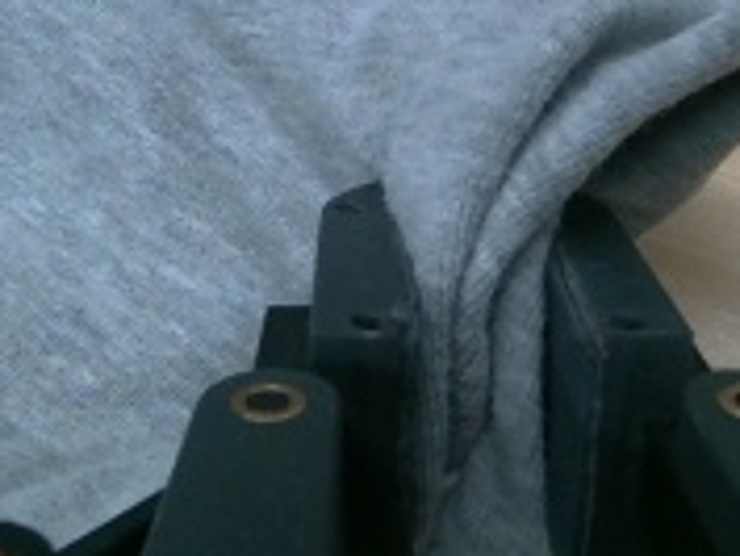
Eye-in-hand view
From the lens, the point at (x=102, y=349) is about 11.6 centimeters away.
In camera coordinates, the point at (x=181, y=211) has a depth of 12.2 centimeters.
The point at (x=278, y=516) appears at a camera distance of 6.0 centimeters.
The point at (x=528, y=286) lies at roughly 9.1 centimeters from the camera.
